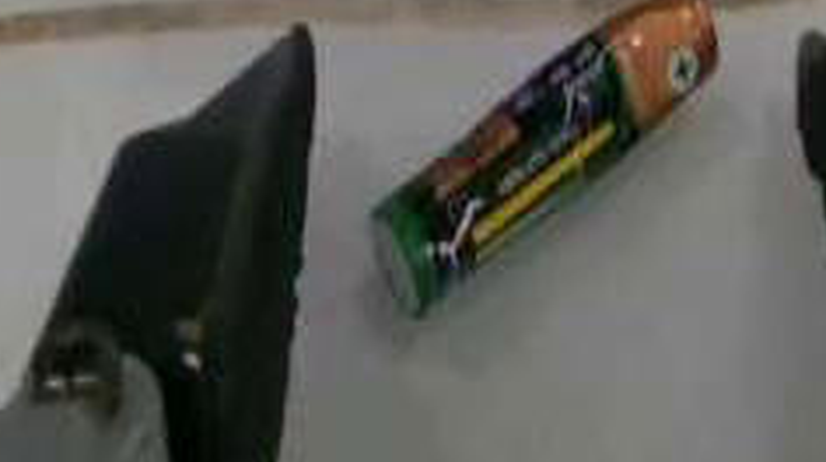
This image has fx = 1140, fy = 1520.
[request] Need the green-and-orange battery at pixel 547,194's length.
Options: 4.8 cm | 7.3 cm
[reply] 4.8 cm
